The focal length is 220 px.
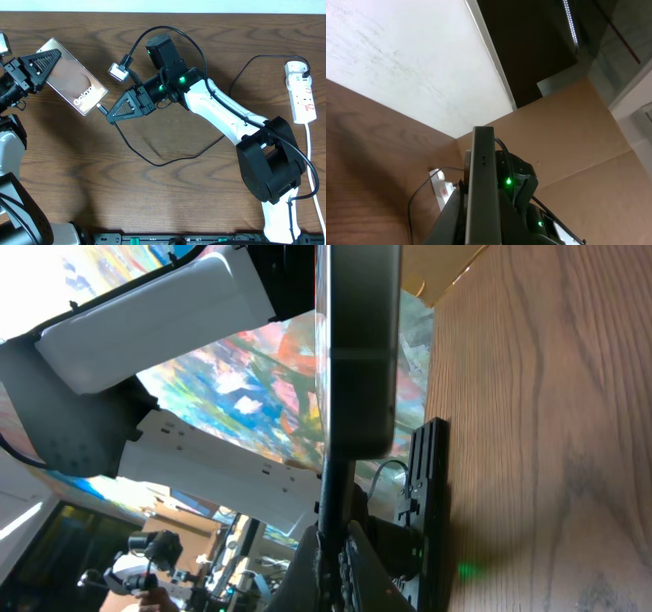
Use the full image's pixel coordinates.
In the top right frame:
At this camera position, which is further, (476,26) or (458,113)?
(458,113)

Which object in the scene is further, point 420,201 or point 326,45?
point 420,201

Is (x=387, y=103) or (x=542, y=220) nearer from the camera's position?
(x=542, y=220)

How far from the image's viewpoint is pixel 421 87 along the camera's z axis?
0.67 metres

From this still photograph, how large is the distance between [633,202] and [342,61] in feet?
3.68

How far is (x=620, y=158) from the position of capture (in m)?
0.97

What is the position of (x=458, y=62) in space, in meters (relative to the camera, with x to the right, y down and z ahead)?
(-0.087, -0.172, 0.632)

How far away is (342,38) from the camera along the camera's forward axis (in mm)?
422

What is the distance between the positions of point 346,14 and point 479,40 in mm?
300

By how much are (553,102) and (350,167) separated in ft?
3.01

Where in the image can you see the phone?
[484,183]

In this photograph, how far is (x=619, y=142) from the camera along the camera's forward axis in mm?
990

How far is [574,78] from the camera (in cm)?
118.8

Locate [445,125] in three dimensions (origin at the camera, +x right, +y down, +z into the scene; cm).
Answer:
(-20.2, 1.4, 101.8)

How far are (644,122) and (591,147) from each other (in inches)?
101.68

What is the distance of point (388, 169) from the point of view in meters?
0.56

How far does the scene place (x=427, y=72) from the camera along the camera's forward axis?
2.028ft

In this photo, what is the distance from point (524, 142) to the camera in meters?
1.09
